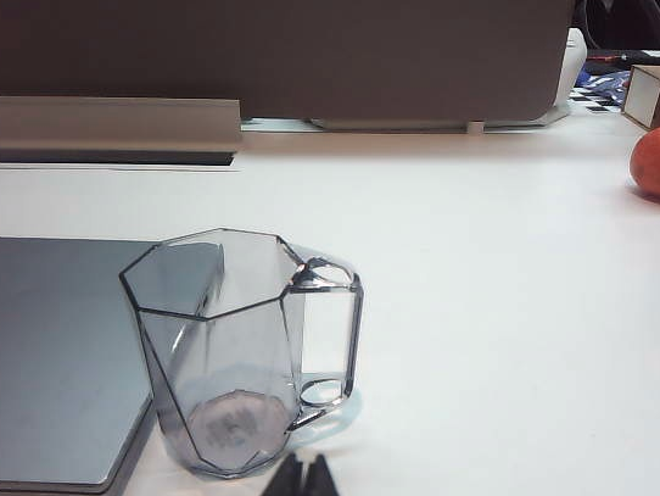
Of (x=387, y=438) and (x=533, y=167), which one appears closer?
(x=387, y=438)

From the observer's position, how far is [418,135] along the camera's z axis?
0.776 meters

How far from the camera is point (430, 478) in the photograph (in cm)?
27.2

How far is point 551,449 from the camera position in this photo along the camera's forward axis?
0.941 ft

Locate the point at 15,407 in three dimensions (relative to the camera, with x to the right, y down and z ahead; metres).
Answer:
(-0.162, 0.083, 0.294)

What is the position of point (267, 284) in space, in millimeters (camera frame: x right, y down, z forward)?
(-33, 19, 294)

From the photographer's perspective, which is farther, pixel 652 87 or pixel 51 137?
pixel 652 87

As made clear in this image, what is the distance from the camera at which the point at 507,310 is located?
40.1cm

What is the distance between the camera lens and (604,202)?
1.883 feet

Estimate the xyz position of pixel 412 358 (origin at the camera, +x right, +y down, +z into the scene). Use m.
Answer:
(0.053, 0.071, 0.353)

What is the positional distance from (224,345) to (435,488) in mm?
127

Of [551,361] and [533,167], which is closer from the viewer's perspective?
[551,361]

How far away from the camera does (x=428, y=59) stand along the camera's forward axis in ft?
2.371

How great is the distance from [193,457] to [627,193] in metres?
0.537

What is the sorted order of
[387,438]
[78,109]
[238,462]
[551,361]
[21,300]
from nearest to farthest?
[238,462] < [387,438] < [551,361] < [21,300] < [78,109]

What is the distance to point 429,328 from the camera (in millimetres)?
382

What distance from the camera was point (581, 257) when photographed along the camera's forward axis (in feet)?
1.541

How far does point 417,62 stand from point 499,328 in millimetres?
455

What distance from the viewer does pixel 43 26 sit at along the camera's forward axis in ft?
2.330

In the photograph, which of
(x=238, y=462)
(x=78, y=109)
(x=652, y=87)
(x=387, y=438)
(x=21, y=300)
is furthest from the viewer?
(x=652, y=87)

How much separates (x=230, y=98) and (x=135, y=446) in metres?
0.557

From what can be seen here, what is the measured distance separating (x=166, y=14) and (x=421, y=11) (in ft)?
1.028

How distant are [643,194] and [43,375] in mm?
588
